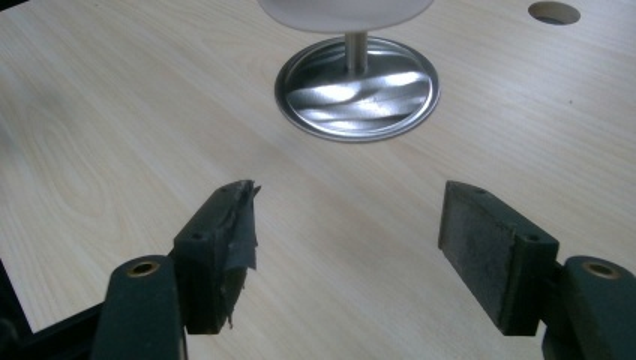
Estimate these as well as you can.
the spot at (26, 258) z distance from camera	0.221 m
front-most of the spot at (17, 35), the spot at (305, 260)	the spot at (305, 260)
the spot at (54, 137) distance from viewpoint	0.286 m
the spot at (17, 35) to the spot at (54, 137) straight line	0.214 m
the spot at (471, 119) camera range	0.262 m
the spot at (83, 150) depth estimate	0.274 m
